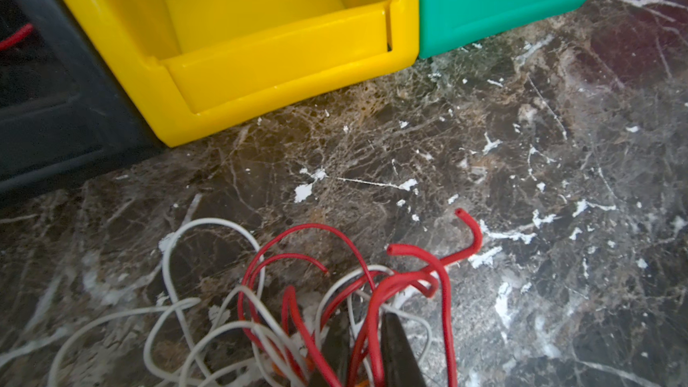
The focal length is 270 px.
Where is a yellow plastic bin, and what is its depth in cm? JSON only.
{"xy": [317, 20], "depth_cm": 11.3}
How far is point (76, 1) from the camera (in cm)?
7.8
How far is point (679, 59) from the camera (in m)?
0.202
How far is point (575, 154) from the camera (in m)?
0.167
